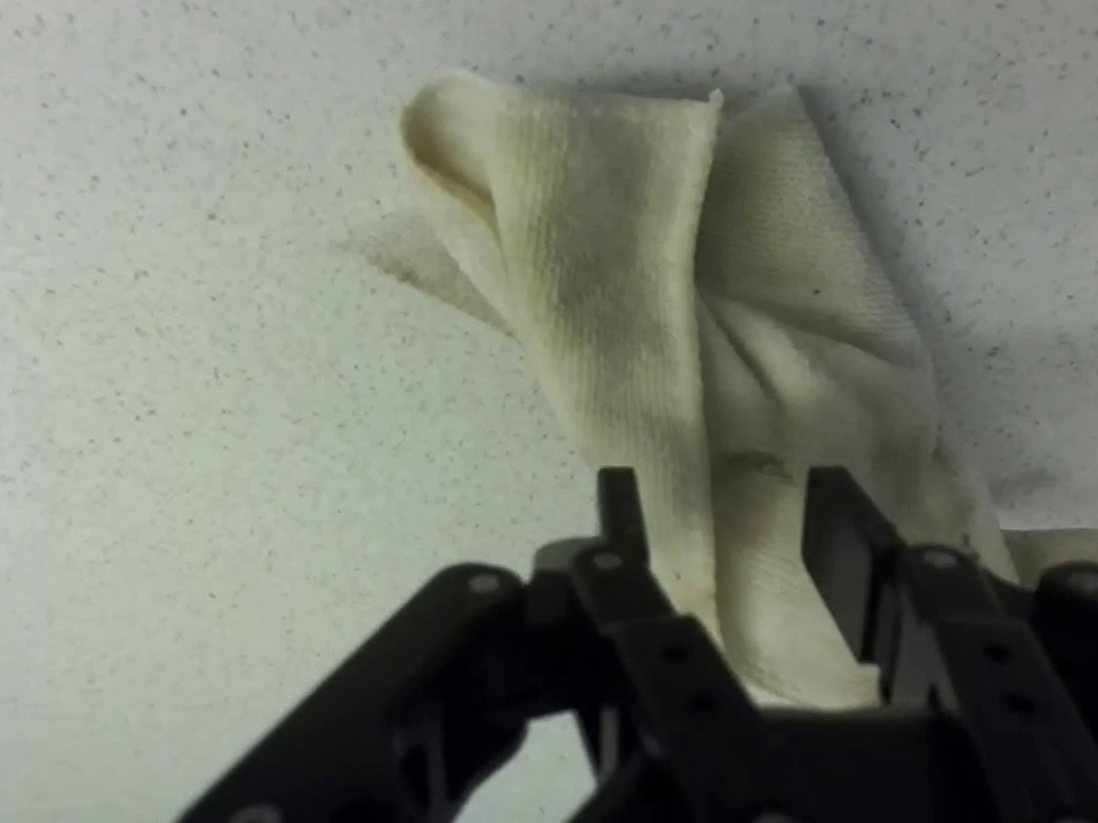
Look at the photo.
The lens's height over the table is 23.5 cm.
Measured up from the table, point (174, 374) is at 0.0 cm.
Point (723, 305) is 2.5 cm above the table.
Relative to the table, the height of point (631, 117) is 2.4 cm.
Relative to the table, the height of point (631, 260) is 3.7 cm.
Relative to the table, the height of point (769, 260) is 1.9 cm.
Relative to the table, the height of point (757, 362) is 3.5 cm.
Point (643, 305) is 4.0 cm above the table.
